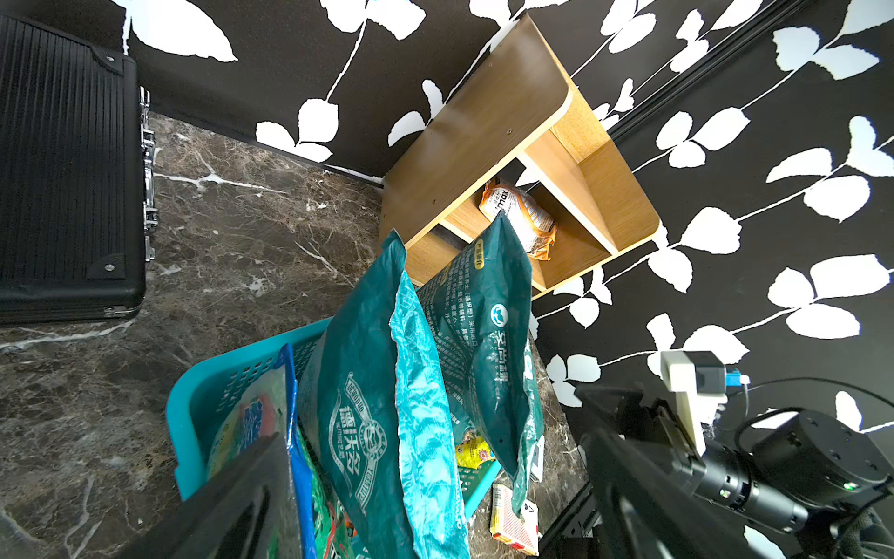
The distance separating the teal bag at 476,297 from the fingertips is 18cm.
